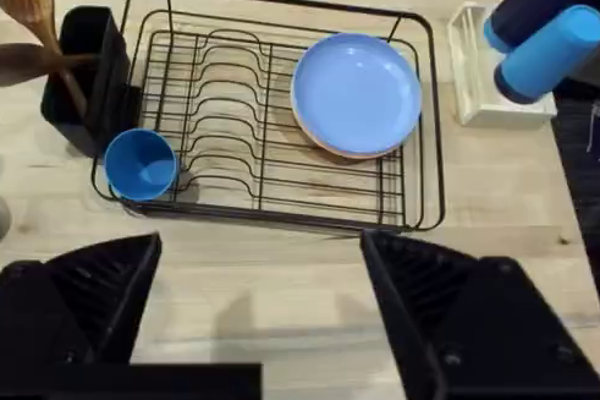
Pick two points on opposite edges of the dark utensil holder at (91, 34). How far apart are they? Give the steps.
Actual span ≈ 16.9 cm
Opposite edges: (76, 8), (92, 155)
Apparent span = √((92 − 76)² + (155 − 8)²) = 148 px
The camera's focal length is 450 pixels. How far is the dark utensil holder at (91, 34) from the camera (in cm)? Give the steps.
Distance = focal length × actual span / apparent span = 450 × 16.9 / 148 = 51.4 cm
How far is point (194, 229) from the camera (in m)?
0.575
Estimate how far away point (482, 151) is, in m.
0.649
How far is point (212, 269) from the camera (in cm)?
56.1
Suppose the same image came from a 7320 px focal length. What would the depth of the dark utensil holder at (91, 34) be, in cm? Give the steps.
Distance = focal length × actual span / apparent span = 7320 × 16.9 / 148 = 835.9 cm
